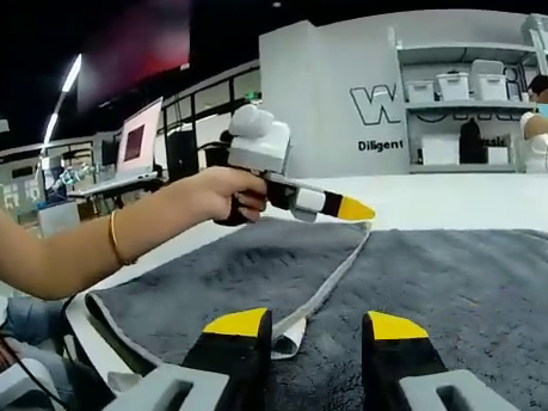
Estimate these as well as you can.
lens-to-pixel column 257, row 155 distance (centimeters)	29
pixel column 324, row 268 vs pixel column 301, row 110 nearer camera	pixel column 324, row 268
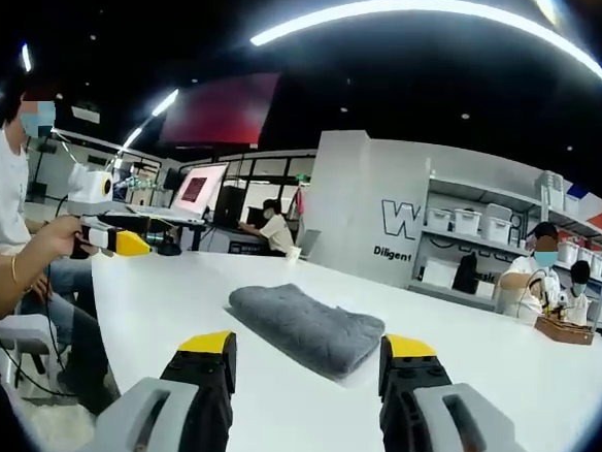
lens-to-pixel column 339, row 150 distance (centimeters)	307
pixel column 322, row 162 vs pixel column 445, row 319 nearer camera	pixel column 445, row 319
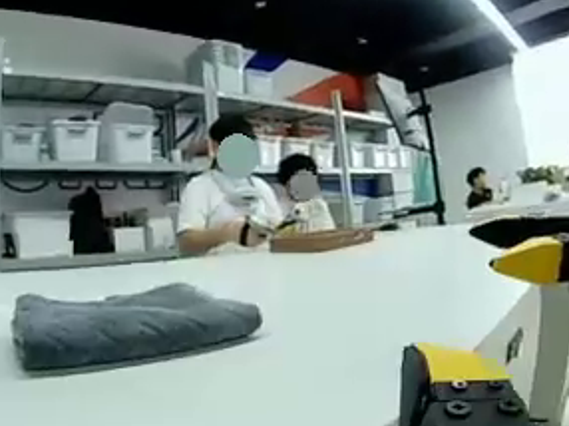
lens-to-pixel column 303, row 62 distance (centimeters)	477
pixel column 311, row 245 vs pixel column 343, row 66 nearer camera	pixel column 311, row 245
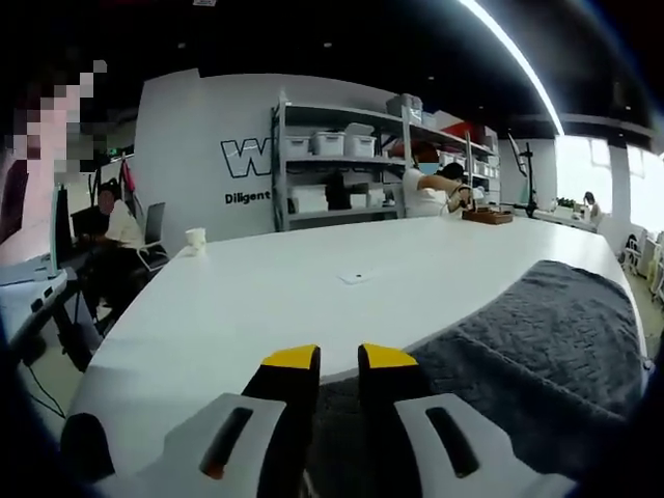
lens-to-pixel column 217, row 78 distance (centimeters)	177
pixel column 470, row 183 vs pixel column 288, row 148 nearer camera	pixel column 288, row 148
